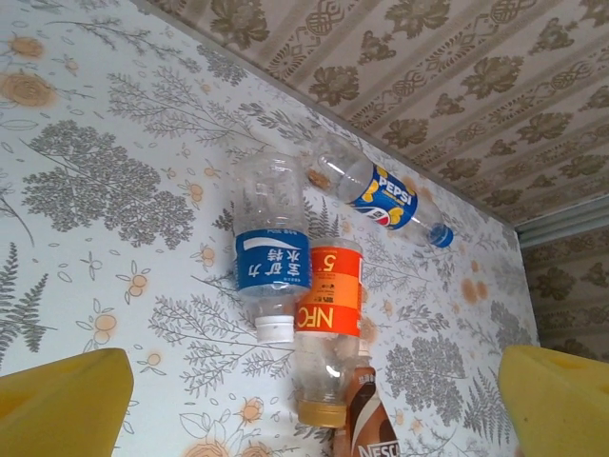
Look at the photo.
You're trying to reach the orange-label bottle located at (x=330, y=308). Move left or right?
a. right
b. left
a.

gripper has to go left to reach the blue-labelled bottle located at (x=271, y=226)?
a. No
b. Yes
b.

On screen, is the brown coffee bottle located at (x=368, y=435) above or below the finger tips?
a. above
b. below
b.

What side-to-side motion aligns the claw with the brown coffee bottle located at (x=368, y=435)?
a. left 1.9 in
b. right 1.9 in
b.

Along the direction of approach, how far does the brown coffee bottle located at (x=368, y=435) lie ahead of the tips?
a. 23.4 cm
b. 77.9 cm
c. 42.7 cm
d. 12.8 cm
d.

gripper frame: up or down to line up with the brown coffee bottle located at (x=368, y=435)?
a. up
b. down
b.

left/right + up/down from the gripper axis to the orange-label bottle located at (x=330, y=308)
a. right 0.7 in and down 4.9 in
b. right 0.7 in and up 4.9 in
a.

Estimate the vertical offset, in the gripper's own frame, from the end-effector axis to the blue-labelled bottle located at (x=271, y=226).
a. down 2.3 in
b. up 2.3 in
a.

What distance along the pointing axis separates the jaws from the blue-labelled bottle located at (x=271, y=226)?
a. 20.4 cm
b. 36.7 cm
a.

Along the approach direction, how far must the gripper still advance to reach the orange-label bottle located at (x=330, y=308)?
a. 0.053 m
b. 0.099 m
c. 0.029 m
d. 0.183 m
d.

